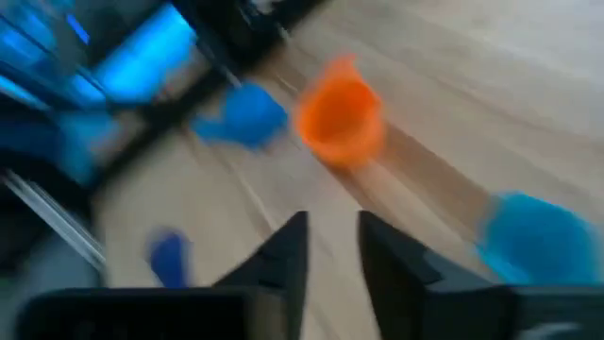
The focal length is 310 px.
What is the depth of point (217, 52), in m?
0.472
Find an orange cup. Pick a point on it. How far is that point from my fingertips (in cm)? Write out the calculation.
Where the fingertips would meet: pixel (337, 223), depth ≈ 10.9 cm
Orange cup: pixel (338, 123), depth ≈ 33.1 cm
Forward = object depth - fingertip depth = 33.1 - 10.9 = 22.2 cm
Right of the fingertips ≈ 2.3 cm
Down from the fingertips ≈ -7.1 cm
Total distance = √(forward² + right² + down²) = √(22.2² + 2.3² + (-7.1)²) = 23.4 cm
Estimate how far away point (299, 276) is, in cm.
7.1
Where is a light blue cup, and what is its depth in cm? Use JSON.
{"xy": [538, 249], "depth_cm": 21.1}
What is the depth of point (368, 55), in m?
0.395
